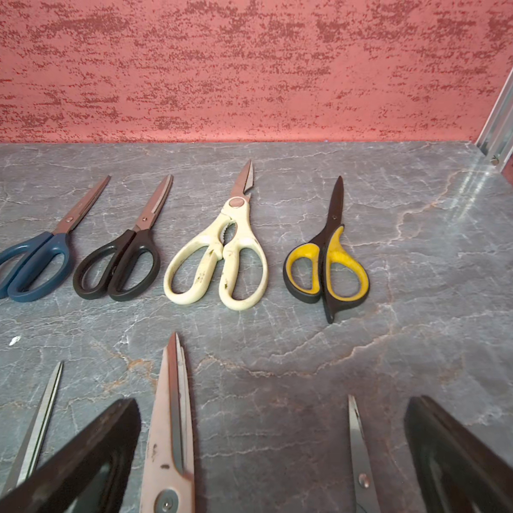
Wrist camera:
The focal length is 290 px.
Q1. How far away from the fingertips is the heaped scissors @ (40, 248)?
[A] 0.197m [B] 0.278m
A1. B

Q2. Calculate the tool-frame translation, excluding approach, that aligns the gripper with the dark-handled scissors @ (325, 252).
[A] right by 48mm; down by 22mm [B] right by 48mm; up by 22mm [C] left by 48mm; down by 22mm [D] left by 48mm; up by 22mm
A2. A

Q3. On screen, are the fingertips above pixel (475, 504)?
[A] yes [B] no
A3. A

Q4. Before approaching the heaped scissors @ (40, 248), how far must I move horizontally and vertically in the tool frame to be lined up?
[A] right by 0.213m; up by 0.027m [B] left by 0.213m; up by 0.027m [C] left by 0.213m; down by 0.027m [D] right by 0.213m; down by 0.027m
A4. C

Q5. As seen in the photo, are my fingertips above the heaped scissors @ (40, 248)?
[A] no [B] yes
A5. A

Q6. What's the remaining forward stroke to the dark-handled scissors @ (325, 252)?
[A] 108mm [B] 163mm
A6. B

